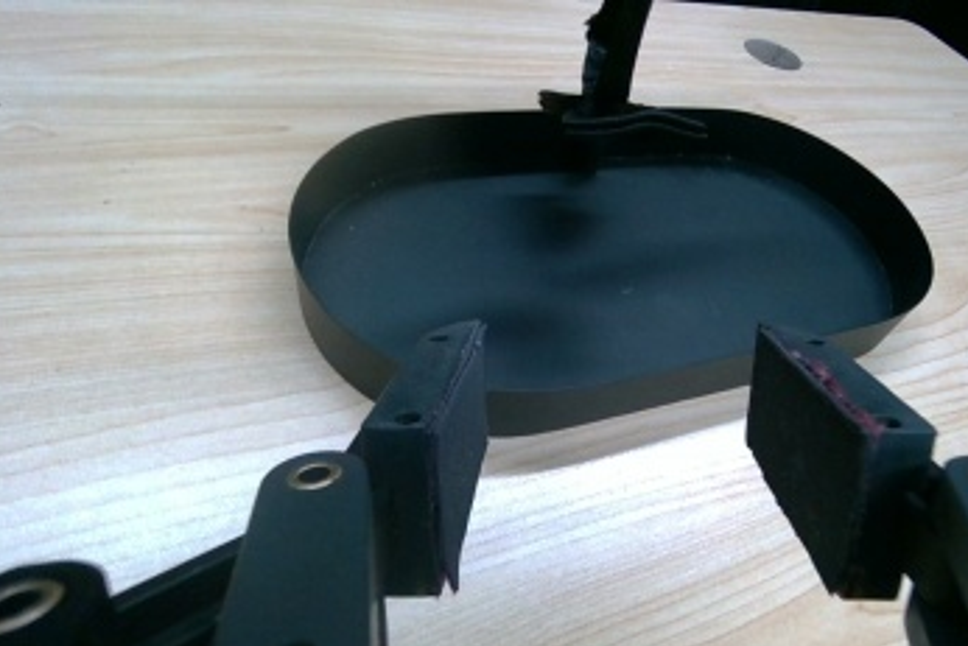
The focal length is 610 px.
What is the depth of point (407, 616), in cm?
17.1
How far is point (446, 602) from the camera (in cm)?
17.6
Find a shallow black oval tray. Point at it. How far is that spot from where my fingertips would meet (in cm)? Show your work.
Where the fingertips would meet: pixel (614, 376), depth ≈ 11.4 cm
Shallow black oval tray: pixel (625, 244), depth ≈ 29.0 cm
Ahead = object depth − fingertip depth = 29.0 − 11.4 = 17.6 cm
Right of the fingertips ≈ 2.0 cm
Down from the fingertips ≈ -5.1 cm
Distance = √(ahead² + right² + down²) = √(17.6² + 2.0² + (-5.1)²) = 18.4 cm
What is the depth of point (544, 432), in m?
0.22
